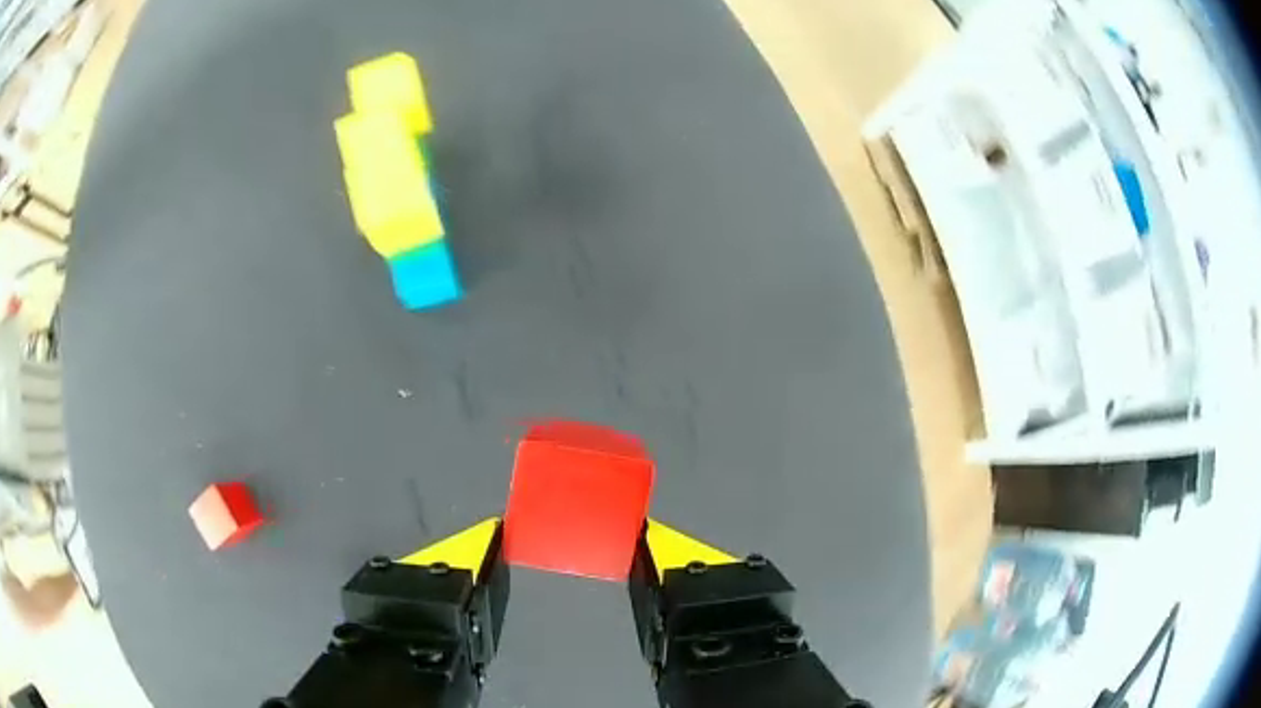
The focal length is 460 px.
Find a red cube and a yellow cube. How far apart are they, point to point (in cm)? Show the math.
Red cube: at (582, 476), depth: about 9.5 cm
Yellow cube: at (385, 81), depth: about 17.6 cm
Offset in the image plane: about 18.4 cm
Depth offset = 17.6 - 9.5 = 8.1 cm
Straight-line distance = sqrt(offset in the image plane^2 + depth offset^2) = sqrt(18.4^2 + 8.1^2) = 20.1 cm
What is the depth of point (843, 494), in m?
0.265
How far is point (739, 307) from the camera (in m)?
0.274
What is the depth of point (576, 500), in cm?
9.4
